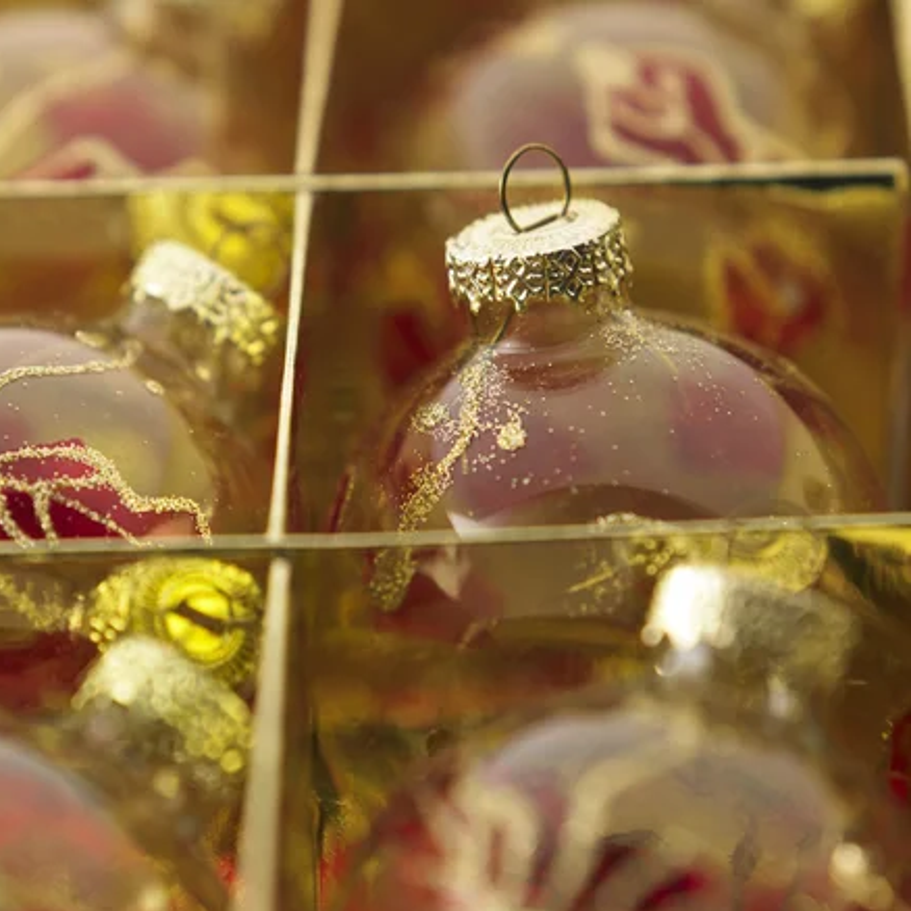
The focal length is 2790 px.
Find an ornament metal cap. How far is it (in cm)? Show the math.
Position in the image: (753, 625)
Edge pixels: (654, 597), (849, 649)
Apparent size = √((849 - 654)² + (649 - 597)²) = 202 px
True size ≈ 2.2 cm
Depth = focal length × true size / apparent size = 2790 × 2.2 / 202 = 30.4 cm
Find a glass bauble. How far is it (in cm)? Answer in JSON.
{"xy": [34, 429], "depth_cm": 31.9}
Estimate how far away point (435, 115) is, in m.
0.41
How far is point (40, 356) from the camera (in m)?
0.33
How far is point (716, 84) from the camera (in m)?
0.41
